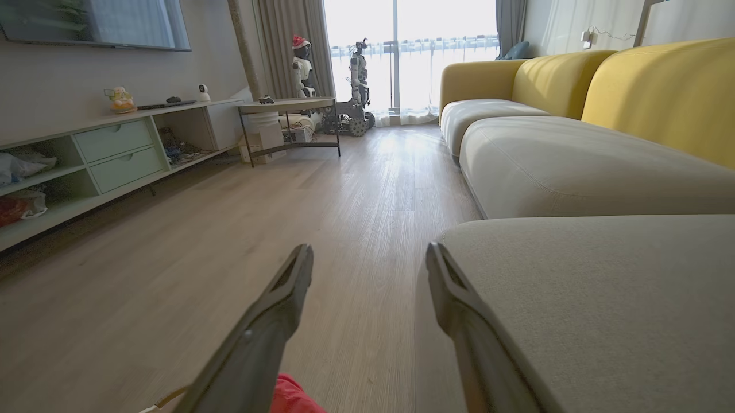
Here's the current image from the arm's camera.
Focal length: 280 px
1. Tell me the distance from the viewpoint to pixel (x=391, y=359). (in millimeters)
approximately 647 millimeters
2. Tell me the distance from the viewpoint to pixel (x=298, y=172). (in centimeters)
approximately 208.7 centimeters
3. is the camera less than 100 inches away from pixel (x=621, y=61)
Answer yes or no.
yes
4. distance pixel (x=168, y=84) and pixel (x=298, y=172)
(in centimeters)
approximately 116.7 centimeters
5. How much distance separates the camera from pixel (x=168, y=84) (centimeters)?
approximately 207.8 centimeters
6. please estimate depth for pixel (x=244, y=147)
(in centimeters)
approximately 231.5 centimeters
